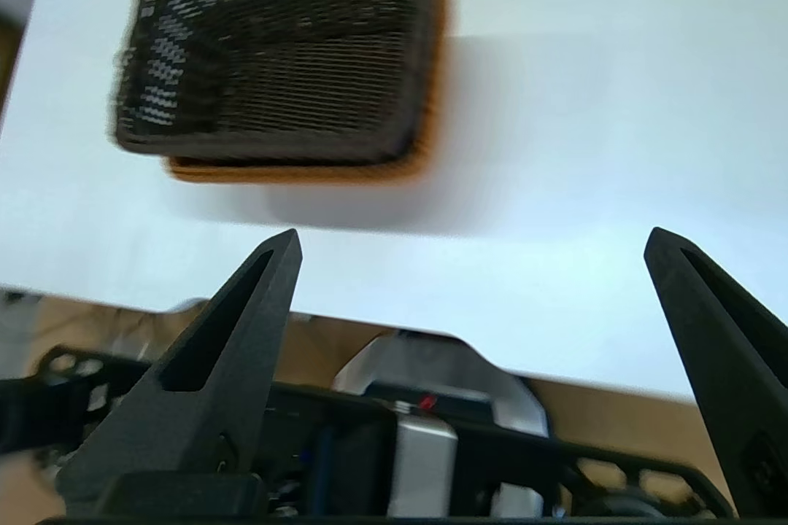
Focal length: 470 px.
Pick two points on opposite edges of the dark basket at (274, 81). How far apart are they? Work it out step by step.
True size ≈ 32.4 cm
Opposite edges: (114, 91), (441, 91)
Size in pixels = 441 - 114 = 327 px
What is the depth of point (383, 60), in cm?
48.3
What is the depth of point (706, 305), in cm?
9.7
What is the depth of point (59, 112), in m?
0.692
